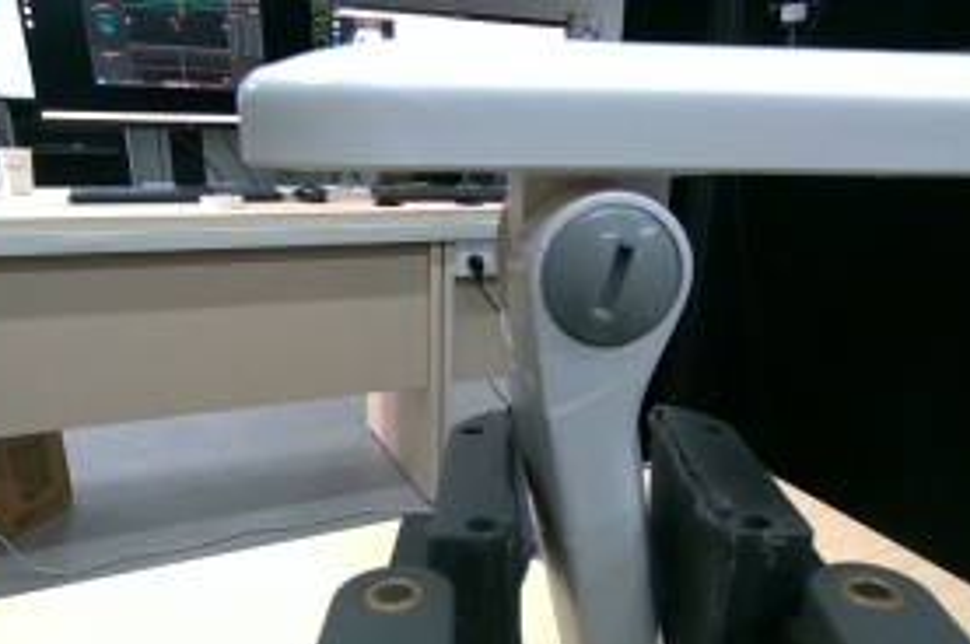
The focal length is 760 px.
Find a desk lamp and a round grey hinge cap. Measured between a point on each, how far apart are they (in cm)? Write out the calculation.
Desk lamp: at (600, 117), depth ≈ 6.3 cm
Round grey hinge cap: at (611, 267), depth ≈ 7.5 cm
Gap across the image ≈ 1.0 cm
Depth gap = 7.5 - 6.3 = 1.2 cm
Total distance = √(gap across the image² + depth gap²) = √(1.0² + 1.2²) = 1.6 cm
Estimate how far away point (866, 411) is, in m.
1.355
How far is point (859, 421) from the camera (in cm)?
136.8
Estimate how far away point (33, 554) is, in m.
1.679
